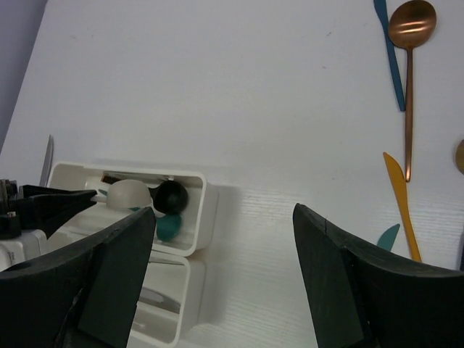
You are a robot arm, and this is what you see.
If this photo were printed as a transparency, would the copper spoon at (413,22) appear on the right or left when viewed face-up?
right
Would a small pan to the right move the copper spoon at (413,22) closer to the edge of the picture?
no
